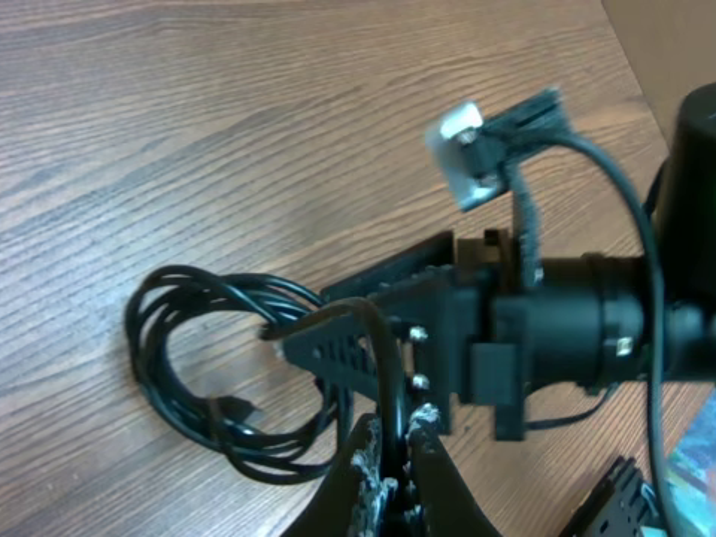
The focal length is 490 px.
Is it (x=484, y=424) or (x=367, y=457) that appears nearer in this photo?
(x=367, y=457)

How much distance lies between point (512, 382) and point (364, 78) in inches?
14.79

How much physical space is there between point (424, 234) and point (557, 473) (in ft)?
0.930

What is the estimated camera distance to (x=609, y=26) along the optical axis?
706 mm

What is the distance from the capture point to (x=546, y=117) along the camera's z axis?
173 millimetres

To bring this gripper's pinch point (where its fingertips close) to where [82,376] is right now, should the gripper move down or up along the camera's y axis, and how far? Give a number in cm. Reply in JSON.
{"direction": "down", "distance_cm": 3.5}

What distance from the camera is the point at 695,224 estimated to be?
0.160 metres

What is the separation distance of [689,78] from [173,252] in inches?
28.85

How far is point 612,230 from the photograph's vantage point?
0.606 metres

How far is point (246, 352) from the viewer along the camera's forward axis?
1.216ft

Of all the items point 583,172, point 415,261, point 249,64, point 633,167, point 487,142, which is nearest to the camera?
point 487,142

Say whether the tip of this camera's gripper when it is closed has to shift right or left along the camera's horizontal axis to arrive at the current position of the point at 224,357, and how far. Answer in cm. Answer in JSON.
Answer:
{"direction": "left", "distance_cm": 10.4}

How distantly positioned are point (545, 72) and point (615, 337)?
1.727 ft

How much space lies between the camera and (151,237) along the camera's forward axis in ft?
1.172

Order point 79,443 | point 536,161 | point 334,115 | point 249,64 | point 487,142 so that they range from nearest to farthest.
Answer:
point 487,142 → point 79,443 → point 249,64 → point 334,115 → point 536,161

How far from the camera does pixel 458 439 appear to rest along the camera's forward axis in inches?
17.24

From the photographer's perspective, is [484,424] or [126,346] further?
[484,424]

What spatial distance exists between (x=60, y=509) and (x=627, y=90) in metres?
0.812

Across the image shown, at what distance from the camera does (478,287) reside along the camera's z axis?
0.180m

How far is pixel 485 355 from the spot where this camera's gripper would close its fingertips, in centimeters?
9.0

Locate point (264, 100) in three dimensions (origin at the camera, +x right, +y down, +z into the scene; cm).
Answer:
(-7.8, -14.2, 41.9)

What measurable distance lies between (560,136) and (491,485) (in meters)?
0.376

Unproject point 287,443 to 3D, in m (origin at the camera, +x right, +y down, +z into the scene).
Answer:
(-0.043, 0.109, 0.306)

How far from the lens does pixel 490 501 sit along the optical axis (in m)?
0.439

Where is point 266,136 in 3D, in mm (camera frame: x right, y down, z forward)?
(-75, -110, 413)

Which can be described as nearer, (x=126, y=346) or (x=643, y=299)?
(x=643, y=299)

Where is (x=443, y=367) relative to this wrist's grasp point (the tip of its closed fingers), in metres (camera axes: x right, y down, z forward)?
(0.025, 0.004, 0.088)
